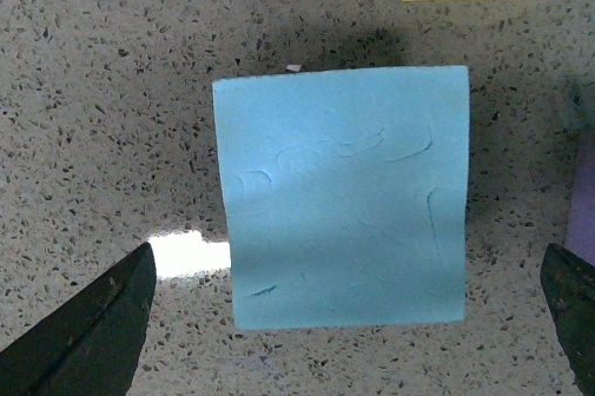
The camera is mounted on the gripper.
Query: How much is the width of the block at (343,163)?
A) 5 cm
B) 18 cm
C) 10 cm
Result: A
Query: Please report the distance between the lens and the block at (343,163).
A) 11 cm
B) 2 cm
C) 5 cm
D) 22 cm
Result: A
